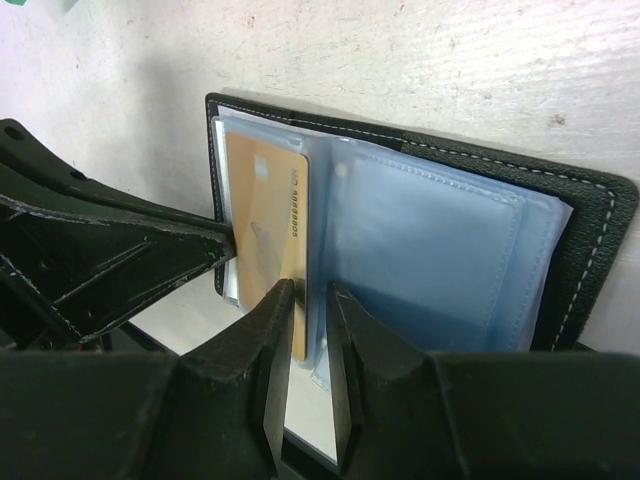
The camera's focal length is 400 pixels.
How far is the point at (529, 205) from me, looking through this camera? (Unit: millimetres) 93 mm
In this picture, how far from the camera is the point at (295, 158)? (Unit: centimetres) 13.1 cm
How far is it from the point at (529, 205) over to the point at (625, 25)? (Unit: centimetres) 3.9 cm
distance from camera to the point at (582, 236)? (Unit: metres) 0.089 m
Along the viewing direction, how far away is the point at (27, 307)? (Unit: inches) 6.8 in
